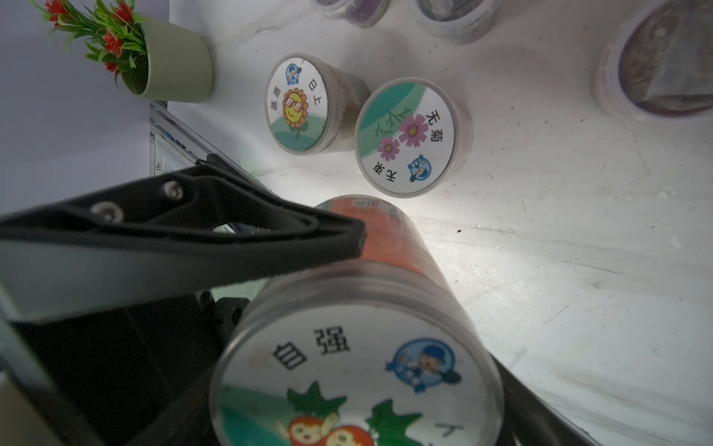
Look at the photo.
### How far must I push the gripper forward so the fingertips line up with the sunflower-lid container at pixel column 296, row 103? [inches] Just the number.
7.5

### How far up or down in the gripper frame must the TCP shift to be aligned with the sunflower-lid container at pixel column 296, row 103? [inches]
up 2.9

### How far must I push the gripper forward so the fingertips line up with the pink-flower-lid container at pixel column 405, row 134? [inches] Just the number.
5.2

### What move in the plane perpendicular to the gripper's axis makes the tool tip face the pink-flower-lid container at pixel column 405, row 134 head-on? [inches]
right 1.5, up 2.2

